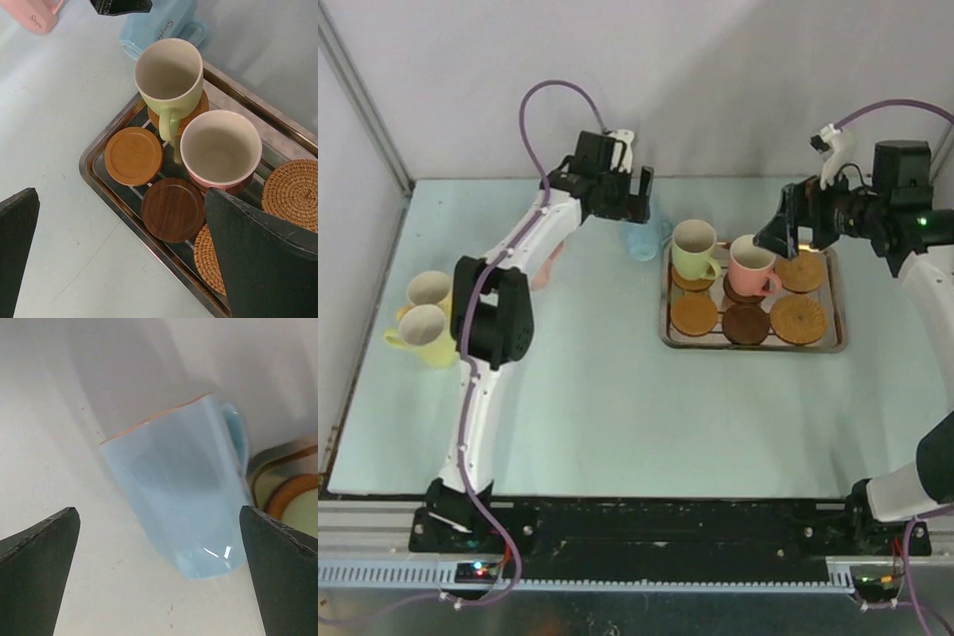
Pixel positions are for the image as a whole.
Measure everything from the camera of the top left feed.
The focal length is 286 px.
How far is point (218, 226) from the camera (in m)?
0.130
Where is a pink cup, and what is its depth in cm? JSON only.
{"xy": [220, 149], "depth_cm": 39.4}
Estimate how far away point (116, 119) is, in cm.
45.2
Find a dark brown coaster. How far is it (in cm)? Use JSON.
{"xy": [172, 209], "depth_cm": 40.0}
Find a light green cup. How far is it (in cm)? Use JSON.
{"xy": [169, 73], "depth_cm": 37.7}
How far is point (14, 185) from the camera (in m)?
0.490
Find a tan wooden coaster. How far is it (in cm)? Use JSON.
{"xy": [134, 155], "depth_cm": 43.2}
